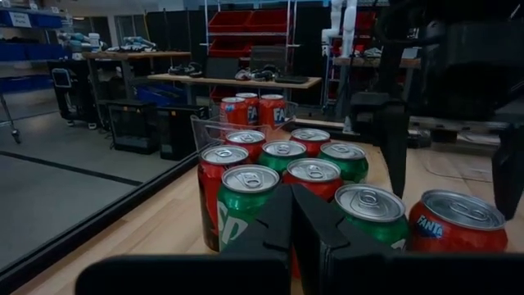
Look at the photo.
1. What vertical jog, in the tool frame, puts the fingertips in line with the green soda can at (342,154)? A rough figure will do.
2 inches down
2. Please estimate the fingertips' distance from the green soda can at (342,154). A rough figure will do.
9 inches
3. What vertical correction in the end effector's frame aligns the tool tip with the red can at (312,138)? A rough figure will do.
2 inches down
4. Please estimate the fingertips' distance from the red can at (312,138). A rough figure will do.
11 inches
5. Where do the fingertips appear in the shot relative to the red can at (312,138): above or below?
below
